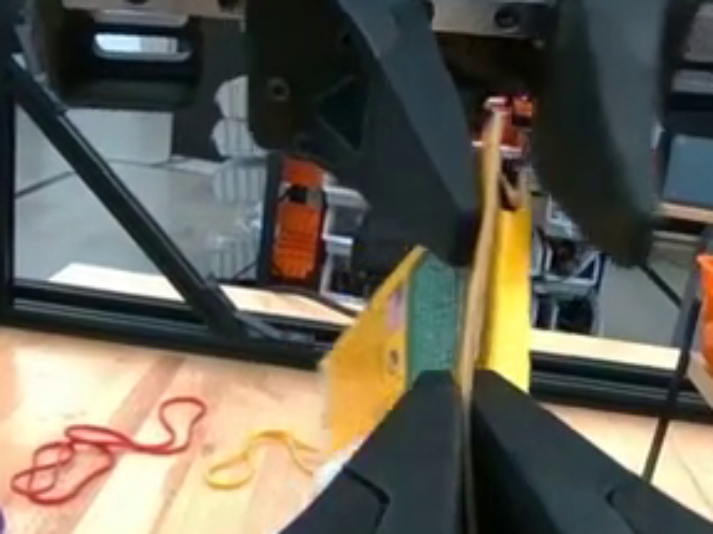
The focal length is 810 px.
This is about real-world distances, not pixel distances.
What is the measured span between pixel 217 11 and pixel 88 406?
503mm

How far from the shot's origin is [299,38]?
162 millimetres

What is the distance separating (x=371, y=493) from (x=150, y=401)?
1.941 ft

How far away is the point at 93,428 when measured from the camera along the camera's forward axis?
58.6 centimetres

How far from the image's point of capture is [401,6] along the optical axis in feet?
0.470

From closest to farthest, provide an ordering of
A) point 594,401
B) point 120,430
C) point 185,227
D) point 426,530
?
point 426,530, point 120,430, point 594,401, point 185,227

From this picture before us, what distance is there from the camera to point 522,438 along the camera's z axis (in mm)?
82

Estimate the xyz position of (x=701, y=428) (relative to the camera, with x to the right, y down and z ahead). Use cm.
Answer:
(30.7, 14.4, 70.9)

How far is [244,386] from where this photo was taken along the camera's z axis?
2.239 ft

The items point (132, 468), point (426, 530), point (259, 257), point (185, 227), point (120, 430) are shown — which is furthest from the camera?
point (185, 227)

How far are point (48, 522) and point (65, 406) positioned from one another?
147mm

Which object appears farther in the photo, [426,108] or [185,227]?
[185,227]

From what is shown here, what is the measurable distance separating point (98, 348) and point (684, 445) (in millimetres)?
510

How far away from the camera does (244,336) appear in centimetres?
72.8

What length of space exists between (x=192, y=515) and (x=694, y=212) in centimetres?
203.1

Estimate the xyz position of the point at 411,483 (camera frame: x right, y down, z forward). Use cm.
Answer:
(0.5, 1.9, 7.2)

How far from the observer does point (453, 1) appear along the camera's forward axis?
17.5cm

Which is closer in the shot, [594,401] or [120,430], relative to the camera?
[120,430]

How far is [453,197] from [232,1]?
0.280 ft

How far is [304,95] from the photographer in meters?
0.169

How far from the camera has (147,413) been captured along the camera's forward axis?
2.021ft

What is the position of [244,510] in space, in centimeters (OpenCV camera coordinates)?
(-7.0, 15.4, 51.4)

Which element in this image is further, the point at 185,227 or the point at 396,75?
the point at 185,227
